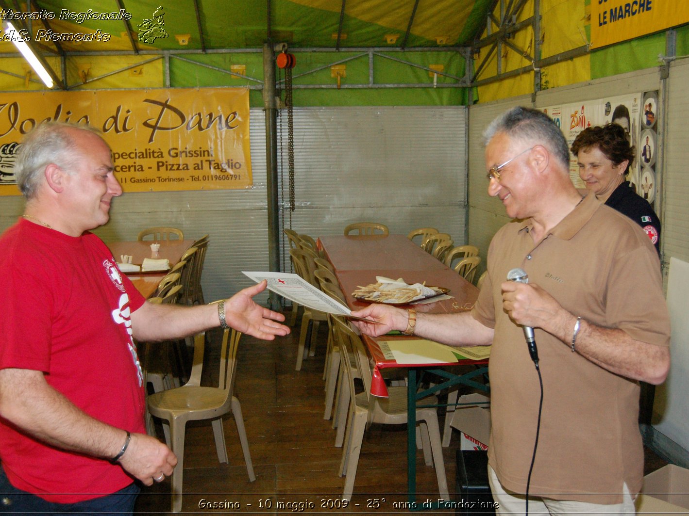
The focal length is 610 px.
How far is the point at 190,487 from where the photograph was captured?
3664 millimetres

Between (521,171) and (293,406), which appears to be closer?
(521,171)

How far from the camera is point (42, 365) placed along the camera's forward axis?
5.20ft

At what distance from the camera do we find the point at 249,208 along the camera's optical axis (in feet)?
26.0

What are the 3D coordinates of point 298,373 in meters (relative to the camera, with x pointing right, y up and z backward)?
(-0.41, -1.05, -5.55)

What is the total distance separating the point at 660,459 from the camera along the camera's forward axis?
151 inches

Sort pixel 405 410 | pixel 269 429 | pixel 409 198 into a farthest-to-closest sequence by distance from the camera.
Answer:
pixel 409 198 → pixel 269 429 → pixel 405 410

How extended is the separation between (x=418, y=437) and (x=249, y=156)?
4835 millimetres

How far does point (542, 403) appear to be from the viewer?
170 cm

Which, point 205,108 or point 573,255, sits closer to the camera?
point 573,255

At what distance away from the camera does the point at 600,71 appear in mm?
4764

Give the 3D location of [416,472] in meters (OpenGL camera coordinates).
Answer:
(0.45, -1.34, -3.82)

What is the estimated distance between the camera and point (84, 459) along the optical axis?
1.74 m

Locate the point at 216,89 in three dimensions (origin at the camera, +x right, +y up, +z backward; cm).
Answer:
(-161, 212, -767)

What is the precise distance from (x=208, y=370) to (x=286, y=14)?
4066 mm

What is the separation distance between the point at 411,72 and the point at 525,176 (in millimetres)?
6557

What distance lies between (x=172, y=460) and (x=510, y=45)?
19.9 feet

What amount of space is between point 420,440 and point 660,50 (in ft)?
9.84

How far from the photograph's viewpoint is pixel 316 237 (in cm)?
801

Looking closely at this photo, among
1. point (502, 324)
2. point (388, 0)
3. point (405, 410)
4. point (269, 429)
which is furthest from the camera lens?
point (388, 0)

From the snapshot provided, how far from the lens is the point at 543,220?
1.76m

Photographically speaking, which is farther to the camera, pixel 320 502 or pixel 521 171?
pixel 320 502

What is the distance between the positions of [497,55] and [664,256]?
3912 mm
